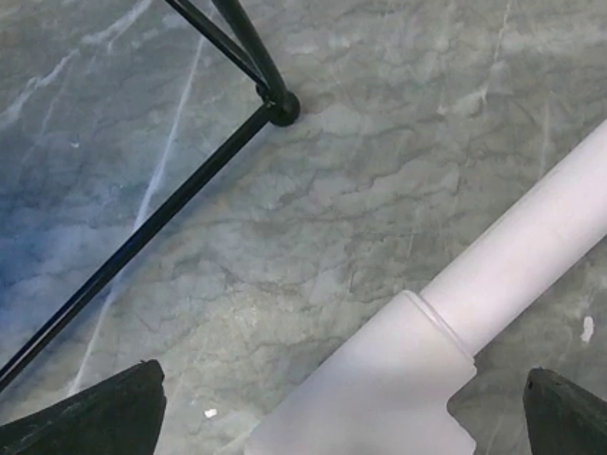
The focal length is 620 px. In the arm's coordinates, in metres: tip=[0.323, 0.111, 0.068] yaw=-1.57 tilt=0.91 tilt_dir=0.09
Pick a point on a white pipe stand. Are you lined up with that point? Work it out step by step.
White pipe stand: at (360, 431)
Spot straight below the gripper: (356, 372)
Offset right in the picture ≈ 0.001 m
Offset up in the picture ≈ -0.017 m
Picture right, in the arm's axes = (cos(yaw), sin(yaw)) = (cos(-1.57), sin(-1.57)) = (0.001, -1.000)
Picture up, in the arm's axes = (-sin(yaw), cos(yaw)) = (1.000, 0.001)
Move = offset right × picture right + offset up × picture up = 0.001 × (0.001, -1.000) + (-0.017) × (1.000, 0.001) = (-0.017, -0.001) m
Target = tip + move = (0.323, 0.111) + (-0.017, -0.001) = (0.306, 0.110) m
Distance to move = √((-0.017)² + (-0.001)²) = 0.017 m
Lined up (within 0.02 m)? 0.017 < 0.02, so yes
